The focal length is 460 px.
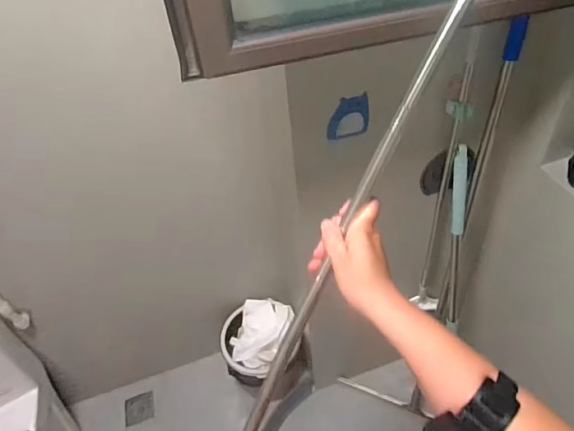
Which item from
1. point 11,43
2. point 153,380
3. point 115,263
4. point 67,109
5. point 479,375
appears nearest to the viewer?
point 479,375

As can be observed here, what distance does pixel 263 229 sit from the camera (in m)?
1.551

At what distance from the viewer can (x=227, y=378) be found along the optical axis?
5.565ft

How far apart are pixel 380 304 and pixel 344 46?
0.340m

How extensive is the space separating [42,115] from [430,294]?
1138 mm

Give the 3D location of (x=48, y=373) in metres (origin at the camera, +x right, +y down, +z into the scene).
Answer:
(-0.701, 0.461, 1.458)

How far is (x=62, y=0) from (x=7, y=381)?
0.984m

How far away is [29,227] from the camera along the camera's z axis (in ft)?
4.097

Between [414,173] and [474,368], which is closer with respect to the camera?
[474,368]

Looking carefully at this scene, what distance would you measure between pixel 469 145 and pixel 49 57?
966 millimetres

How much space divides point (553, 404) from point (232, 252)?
1033 millimetres

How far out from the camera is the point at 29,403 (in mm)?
1264

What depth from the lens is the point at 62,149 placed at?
120.3cm

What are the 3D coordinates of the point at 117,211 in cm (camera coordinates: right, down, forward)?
(-49.4, -1.8, 139.3)

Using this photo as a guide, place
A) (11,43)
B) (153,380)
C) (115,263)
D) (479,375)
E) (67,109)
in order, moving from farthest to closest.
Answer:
(153,380) > (115,263) > (67,109) > (11,43) > (479,375)

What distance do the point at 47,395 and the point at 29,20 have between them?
3.247 feet

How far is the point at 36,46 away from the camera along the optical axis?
103.6cm

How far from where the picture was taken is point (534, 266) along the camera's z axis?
1.181 meters

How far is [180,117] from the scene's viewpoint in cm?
132.8

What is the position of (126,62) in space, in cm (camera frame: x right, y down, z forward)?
(-41.2, -40.2, 119.3)

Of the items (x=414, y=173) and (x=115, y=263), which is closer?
(x=414, y=173)

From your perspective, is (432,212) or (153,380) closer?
(432,212)

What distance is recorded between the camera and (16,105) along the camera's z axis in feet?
3.492
